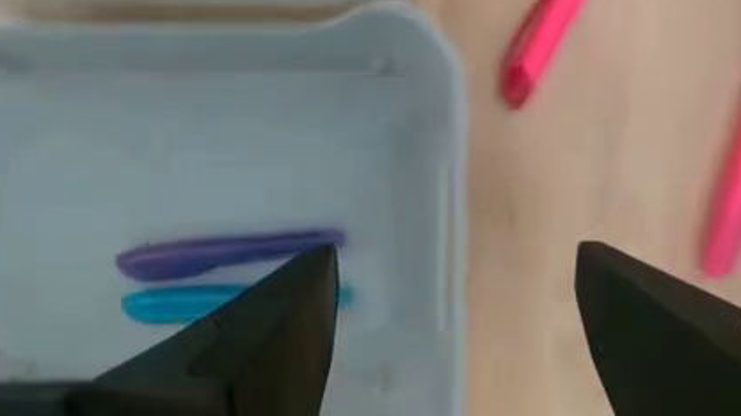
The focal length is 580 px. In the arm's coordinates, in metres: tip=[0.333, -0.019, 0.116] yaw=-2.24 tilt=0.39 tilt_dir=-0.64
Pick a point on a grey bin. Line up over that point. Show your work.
Grey bin: pixel (423, 168)
Spot straight below the gripper: (447, 246)
Offset right in the image ≈ -0.007 m
Offset up in the image ≈ 0.026 m
Image right, in the arm's axes = (cos(yaw), sin(yaw)) = (cos(-2.24), sin(-2.24)) = (-0.620, -0.784)
Image up, in the arm's axes = (-sin(yaw), cos(yaw)) = (0.784, -0.620)
Move = offset right · image right + offset up · image up = -0.007 · (-0.620, -0.784) + 0.026 · (0.784, -0.620) = (0.025, -0.011) m
Target = tip + move = (0.333, -0.019) + (0.025, -0.011) = (0.358, -0.030) m
Length of the move = √(0.025² + (-0.011)²) = 0.027 m
Lined up before the move (within 0.02 m)? 0.027 ≥ 0.02, so no
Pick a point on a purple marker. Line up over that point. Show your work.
Purple marker: pixel (230, 255)
Spot straight below the gripper: (447, 246)
Offset right in the image ≈ -0.084 m
Offset up in the image ≈ -0.008 m
Image right, in the arm's axes = (cos(yaw), sin(yaw)) = (cos(-2.24), sin(-2.24)) = (-0.620, -0.784)
Image up, in the arm's axes = (-sin(yaw), cos(yaw)) = (0.784, -0.620)
Move = offset right · image right + offset up · image up = -0.084 · (-0.620, -0.784) + (-0.008) · (0.784, -0.620) = (0.046, 0.071) m
Target = tip + move = (0.333, -0.019) + (0.046, 0.071) = (0.379, 0.052) m
Length of the move = √(0.046² + 0.071²) = 0.085 m
Lined up before the move (within 0.02 m)? 0.085 ≥ 0.02, so no
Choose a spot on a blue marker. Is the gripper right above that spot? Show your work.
Blue marker: pixel (183, 304)
Spot straight below the gripper: (447, 246)
Offset right in the image ≈ -0.102 m
Offset up in the image ≈ -0.027 m
Image right, in the arm's axes = (cos(yaw), sin(yaw)) = (cos(-2.24), sin(-2.24)) = (-0.620, -0.784)
Image up, in the arm's axes = (-sin(yaw), cos(yaw)) = (0.784, -0.620)
Move = offset right · image right + offset up · image up = -0.102 · (-0.620, -0.784) + (-0.027) · (0.784, -0.620) = (0.042, 0.097) m
Target = tip + move = (0.333, -0.019) + (0.042, 0.097) = (0.375, 0.078) m
Length of the move = √(0.042² + 0.097²) = 0.106 m
Lined up (within 0.02 m)? 0.106 ≥ 0.02, so no
